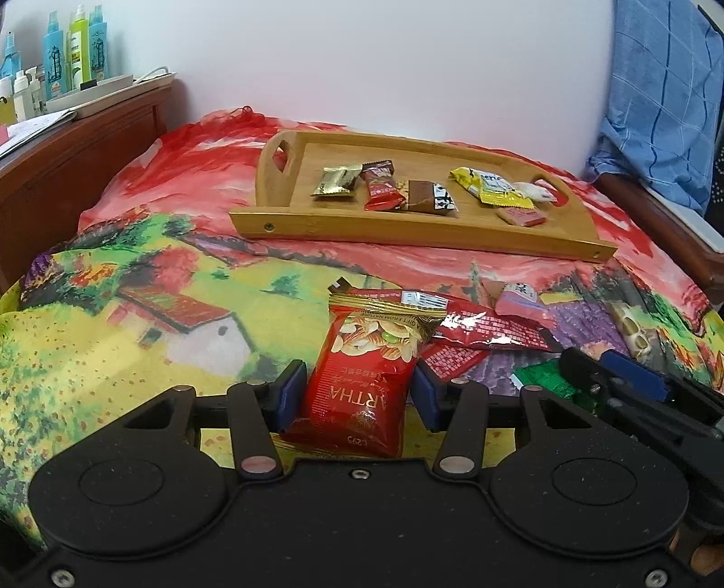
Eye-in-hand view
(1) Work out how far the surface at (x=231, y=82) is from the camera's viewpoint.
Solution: 22.2 in.
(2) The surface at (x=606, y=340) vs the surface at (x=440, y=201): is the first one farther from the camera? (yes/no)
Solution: No.
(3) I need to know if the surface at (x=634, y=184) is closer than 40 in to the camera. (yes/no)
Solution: Yes.
